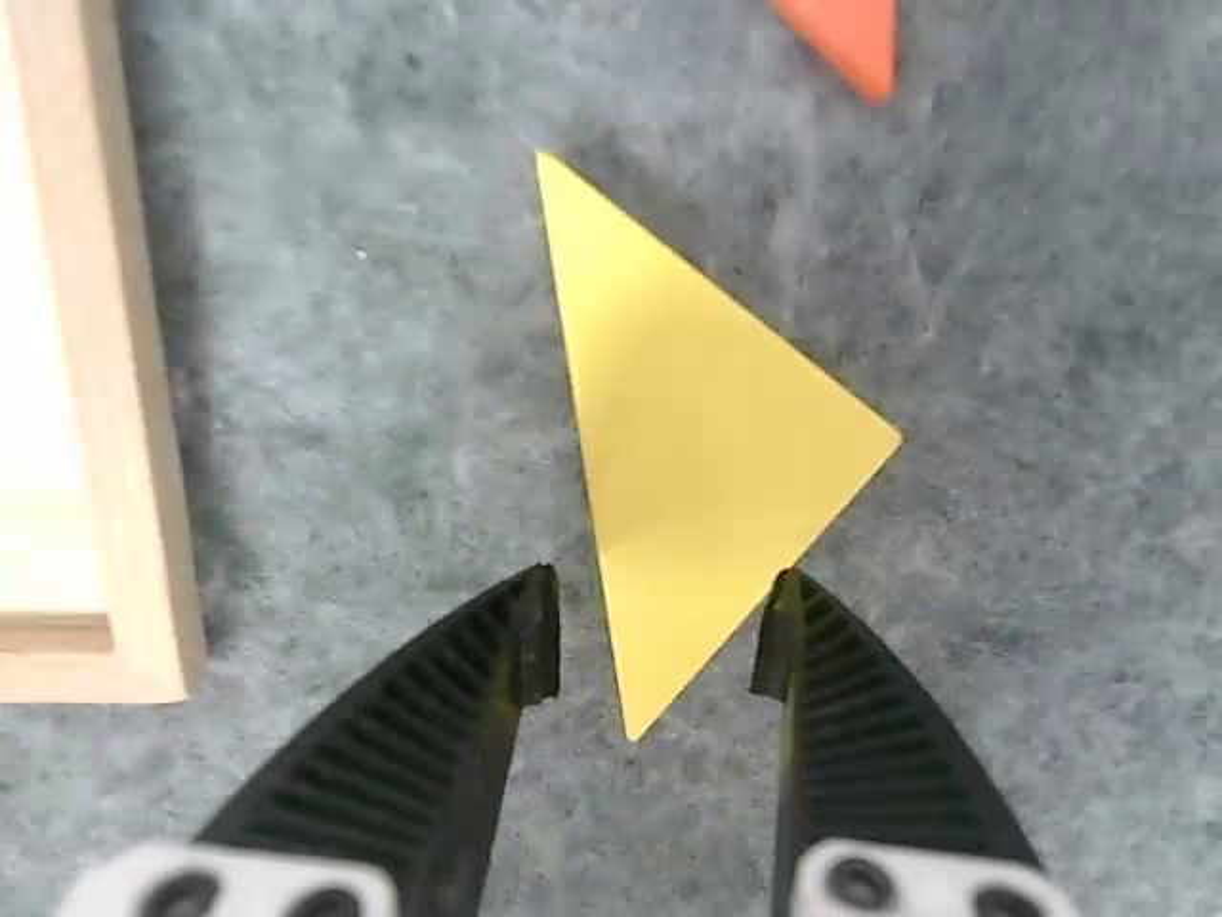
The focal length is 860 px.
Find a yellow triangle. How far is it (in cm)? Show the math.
Location: (728, 449)
Endpoints: (580, 447), (859, 403)
Size in the image = √((859 − 580)² + (447 − 403)²) = 282 px
True size ≈ 4.5 cm
Distance from the camera = focal length × true size / size in the image = 860 × 4.5 / 282 = 13.7 cm
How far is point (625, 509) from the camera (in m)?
0.140
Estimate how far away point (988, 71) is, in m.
0.125
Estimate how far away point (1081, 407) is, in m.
0.142
